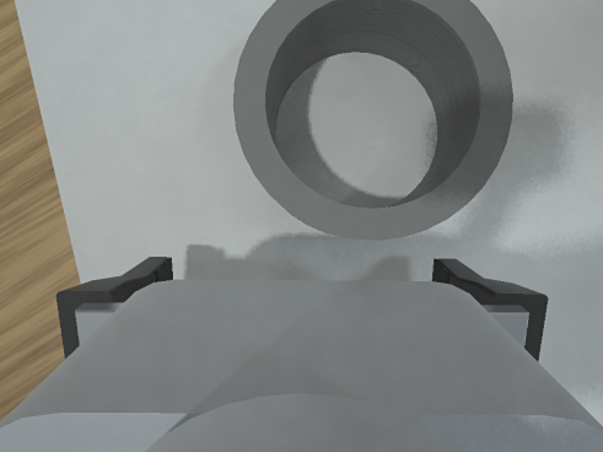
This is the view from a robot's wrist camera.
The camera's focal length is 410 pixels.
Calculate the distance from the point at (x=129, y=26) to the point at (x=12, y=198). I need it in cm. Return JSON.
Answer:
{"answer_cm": 9.8}
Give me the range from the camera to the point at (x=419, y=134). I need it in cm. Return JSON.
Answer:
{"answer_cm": 19.0}
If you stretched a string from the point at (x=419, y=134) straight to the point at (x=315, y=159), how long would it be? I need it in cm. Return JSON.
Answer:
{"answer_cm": 5.0}
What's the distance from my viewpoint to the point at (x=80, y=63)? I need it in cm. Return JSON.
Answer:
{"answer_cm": 19.3}
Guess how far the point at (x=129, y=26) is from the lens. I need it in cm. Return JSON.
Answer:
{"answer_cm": 19.2}
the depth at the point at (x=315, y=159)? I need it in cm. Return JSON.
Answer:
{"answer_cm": 19.1}
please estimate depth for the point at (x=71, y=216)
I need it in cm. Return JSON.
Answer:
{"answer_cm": 19.2}
